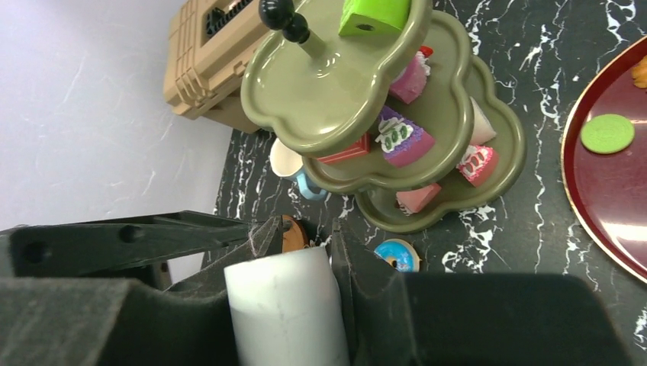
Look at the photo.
Looking at the image, does the blue mug at pixel 286,160 sit to the right of the end effector? no
Along the approach direction, how far must the gripper still advance to reach the blue mug at pixel 286,160 (mm)? Digits only. 281
